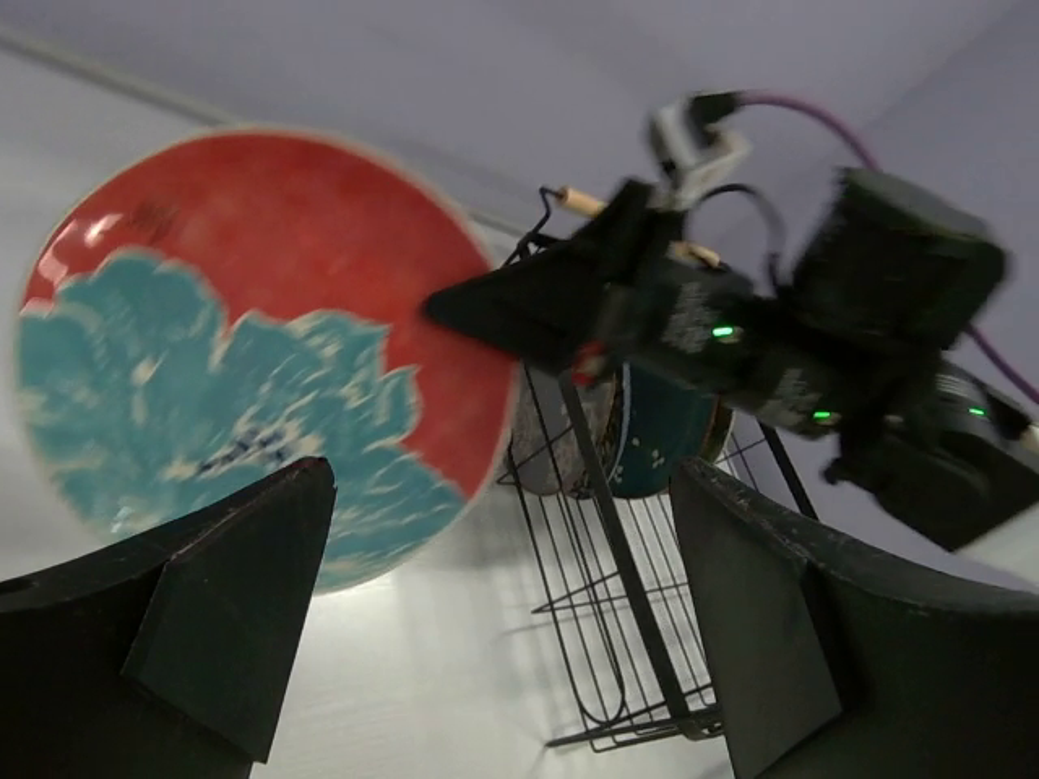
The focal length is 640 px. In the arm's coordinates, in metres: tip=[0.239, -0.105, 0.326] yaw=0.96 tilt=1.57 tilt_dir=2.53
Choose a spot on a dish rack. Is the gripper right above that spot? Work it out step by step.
Dish rack: at (666, 685)
Where the gripper would land: (164, 717)
Gap right in the image ≈ 0.258 m
Gap up in the image ≈ 0.029 m
Image right, in the arm's axes = (cos(yaw), sin(yaw)) = (cos(0.96), sin(0.96)) = (0.574, 0.819)
Image up, in the arm's axes = (-sin(yaw), cos(yaw)) = (-0.819, 0.574)
Move = gap right × image right + gap up × image up = 0.258 × (0.574, 0.819) + 0.029 × (-0.819, 0.574) = (0.124, 0.228) m
New position = tip + move = (0.239, -0.105) + (0.124, 0.228) = (0.363, 0.123) m
Distance to move = √(0.124² + 0.228²) = 0.260 m
Lined up (within 0.02 m)? 0.260 ≥ 0.02, so no
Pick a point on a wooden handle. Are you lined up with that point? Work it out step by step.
Wooden handle: at (575, 202)
Where the gripper would land: (164, 717)
Gap right in the image ≈ 0.159 m
Gap up in the image ≈ 0.401 m
Image right, in the arm's axes = (cos(yaw), sin(yaw)) = (cos(0.96), sin(0.96)) = (0.574, 0.819)
Image up, in the arm's axes = (-sin(yaw), cos(yaw)) = (-0.819, 0.574)
Move = gap right × image right + gap up × image up = 0.159 × (0.574, 0.819) + 0.401 × (-0.819, 0.574) = (-0.237, 0.360) m
New position = tip + move = (0.239, -0.105) + (-0.237, 0.360) = (0.002, 0.255) m
Distance to move = √((-0.237)² + 0.360²) = 0.431 m
Lined up (within 0.02 m)? 0.431 ≥ 0.02, so no
